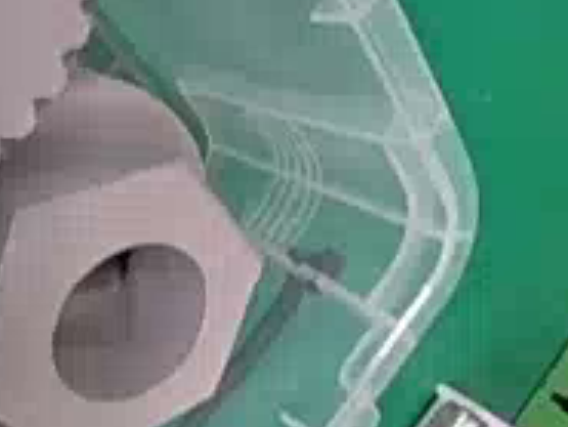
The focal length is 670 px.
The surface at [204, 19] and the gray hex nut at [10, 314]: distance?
approx. 10.8 centimetres
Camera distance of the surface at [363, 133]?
approx. 20.2 centimetres
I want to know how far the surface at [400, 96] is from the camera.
approx. 17.8 centimetres
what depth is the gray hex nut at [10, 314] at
approx. 16.3 centimetres
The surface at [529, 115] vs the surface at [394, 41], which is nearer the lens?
the surface at [394, 41]
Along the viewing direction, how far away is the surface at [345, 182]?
approx. 23.8 centimetres
